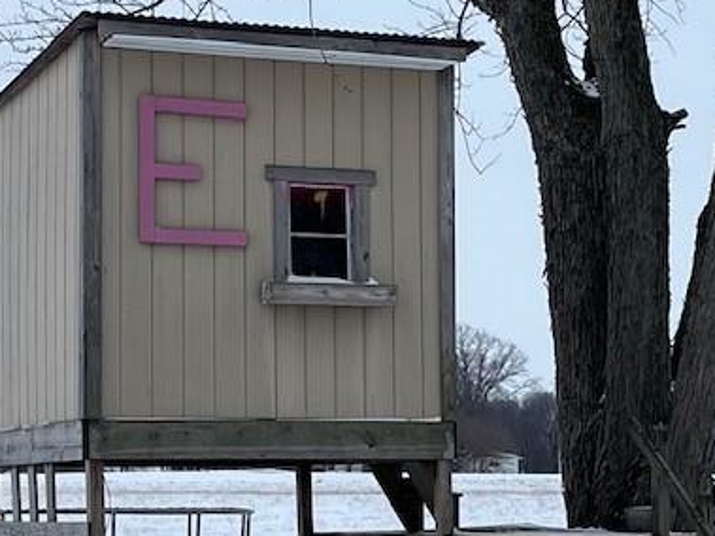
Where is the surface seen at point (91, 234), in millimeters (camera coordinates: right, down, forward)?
(-1730, -215, 11997)

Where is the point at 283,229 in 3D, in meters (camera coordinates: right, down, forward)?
(-0.50, -0.26, 12.59)

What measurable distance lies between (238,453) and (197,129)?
2.20 metres

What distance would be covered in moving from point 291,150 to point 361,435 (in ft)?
6.60

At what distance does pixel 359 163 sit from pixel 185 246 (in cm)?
138

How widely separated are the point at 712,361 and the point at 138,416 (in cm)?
425

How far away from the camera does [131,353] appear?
12.1 meters

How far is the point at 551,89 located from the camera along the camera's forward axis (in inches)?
575

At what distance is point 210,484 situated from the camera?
201 ft

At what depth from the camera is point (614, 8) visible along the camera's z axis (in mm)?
14226

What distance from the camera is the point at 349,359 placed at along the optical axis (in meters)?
12.7

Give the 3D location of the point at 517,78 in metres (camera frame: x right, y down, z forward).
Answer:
(1.28, -1.52, 14.79)

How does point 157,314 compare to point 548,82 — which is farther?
point 548,82

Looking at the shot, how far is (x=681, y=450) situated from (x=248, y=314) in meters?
3.40

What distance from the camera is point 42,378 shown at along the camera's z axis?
13.0 m

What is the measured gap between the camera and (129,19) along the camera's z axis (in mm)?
12082

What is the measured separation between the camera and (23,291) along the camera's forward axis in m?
13.6

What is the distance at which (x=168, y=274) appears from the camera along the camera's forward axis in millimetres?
12291

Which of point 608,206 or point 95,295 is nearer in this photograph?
point 95,295

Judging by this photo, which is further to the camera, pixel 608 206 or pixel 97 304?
pixel 608 206

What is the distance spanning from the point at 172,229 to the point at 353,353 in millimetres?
1529
